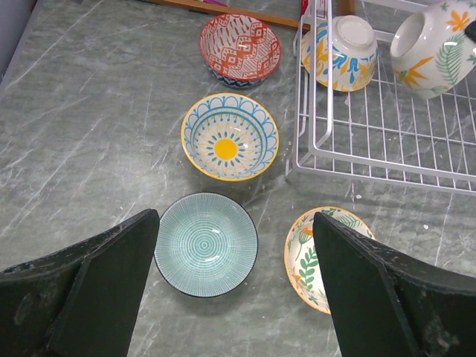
At which pixel can you see a rack, and how far away, in cm? <372, 160>, 32.1 centimeters
reddish bowl visible? (yes/no) Yes
Where in the image can you see a teal bowl? <205, 244>
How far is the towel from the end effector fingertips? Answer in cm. Can't see any towel
Where in the image do you see a yellow-blue bowl, and how far from the camera (in cm)? <229, 136>, 41.2 centimeters
